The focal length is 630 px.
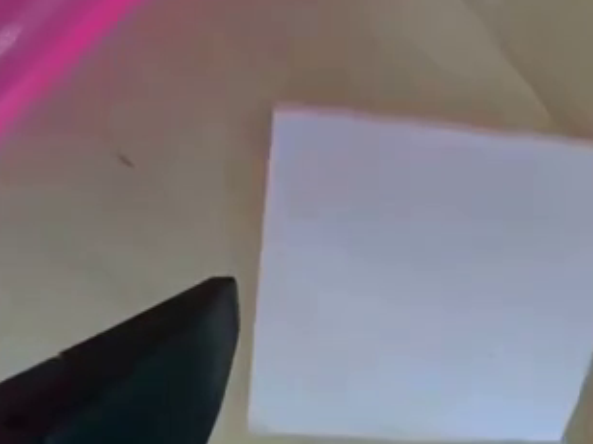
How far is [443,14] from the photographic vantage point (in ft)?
0.360

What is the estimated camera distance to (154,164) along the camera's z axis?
0.124 m

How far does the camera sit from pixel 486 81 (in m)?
0.114

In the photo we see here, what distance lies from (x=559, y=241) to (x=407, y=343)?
0.041 m

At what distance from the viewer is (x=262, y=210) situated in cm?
12.7

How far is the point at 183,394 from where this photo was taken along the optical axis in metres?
0.085

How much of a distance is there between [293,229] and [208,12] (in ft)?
0.146

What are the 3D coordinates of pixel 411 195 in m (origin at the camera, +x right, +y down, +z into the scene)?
(0.024, -0.005, 0.125)

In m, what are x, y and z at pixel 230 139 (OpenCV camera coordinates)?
(-0.012, -0.016, 0.121)

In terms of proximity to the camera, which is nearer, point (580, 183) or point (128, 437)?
point (128, 437)

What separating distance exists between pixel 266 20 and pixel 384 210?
1.70 inches

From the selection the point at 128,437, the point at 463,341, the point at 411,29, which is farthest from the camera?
the point at 463,341

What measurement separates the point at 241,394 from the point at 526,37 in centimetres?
9.9

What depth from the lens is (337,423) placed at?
0.490 feet

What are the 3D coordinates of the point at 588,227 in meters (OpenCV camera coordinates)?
(0.063, 0.001, 0.127)

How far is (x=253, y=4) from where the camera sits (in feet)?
0.363

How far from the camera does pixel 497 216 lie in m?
0.126

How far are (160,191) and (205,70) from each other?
26mm

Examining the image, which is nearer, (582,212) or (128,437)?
(128,437)

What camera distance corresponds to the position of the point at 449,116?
0.118 m

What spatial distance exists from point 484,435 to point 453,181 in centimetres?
6.9

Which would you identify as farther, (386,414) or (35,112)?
(386,414)

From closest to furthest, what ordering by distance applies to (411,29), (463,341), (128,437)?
(128,437) < (411,29) < (463,341)
